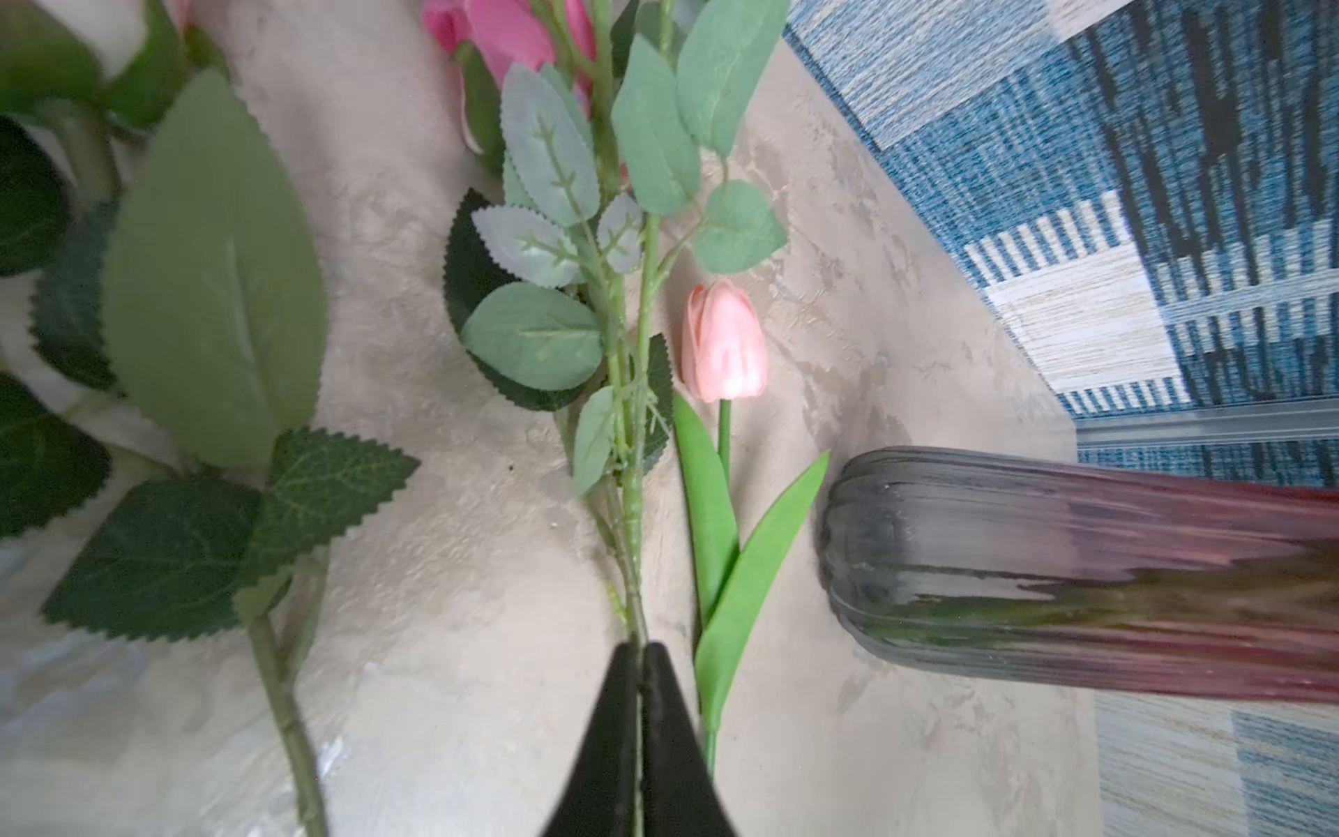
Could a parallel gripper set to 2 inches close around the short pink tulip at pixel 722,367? yes
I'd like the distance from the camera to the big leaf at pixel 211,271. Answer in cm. 9.0 centimetres
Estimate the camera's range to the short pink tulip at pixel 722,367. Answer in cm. 17.4 centimetres
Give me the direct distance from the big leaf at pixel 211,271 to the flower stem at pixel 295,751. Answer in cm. 10.0 centimetres
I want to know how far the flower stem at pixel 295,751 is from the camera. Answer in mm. 108 millimetres
